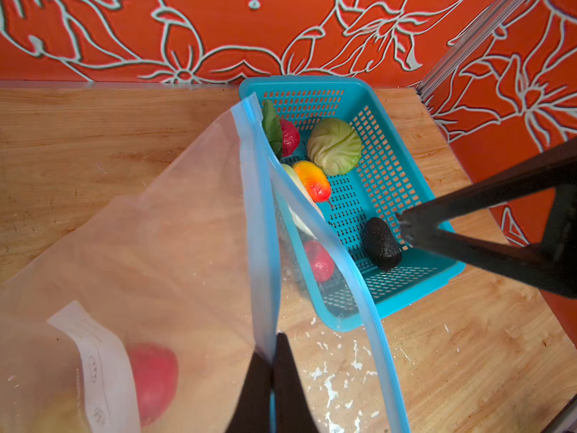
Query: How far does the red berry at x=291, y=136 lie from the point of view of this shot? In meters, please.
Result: 0.422
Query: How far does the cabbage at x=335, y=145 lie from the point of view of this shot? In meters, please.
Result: 0.411
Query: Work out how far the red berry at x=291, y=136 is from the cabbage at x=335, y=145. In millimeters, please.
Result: 75
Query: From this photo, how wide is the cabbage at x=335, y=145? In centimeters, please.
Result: 9.5
